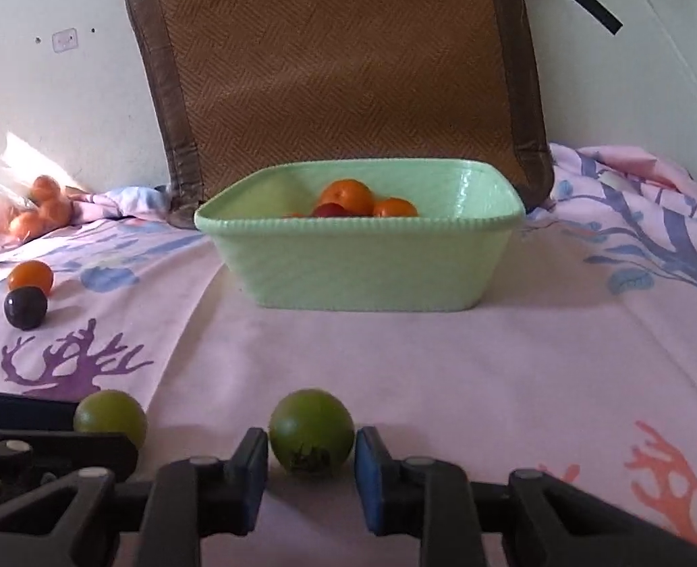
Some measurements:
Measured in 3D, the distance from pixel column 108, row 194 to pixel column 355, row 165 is 0.31 meters.
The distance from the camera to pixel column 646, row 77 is 0.45 meters.
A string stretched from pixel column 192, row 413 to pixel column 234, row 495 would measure 0.11 meters.
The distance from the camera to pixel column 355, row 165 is 0.38 meters.
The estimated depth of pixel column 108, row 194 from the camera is 0.52 meters.
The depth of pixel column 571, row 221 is 0.39 meters.
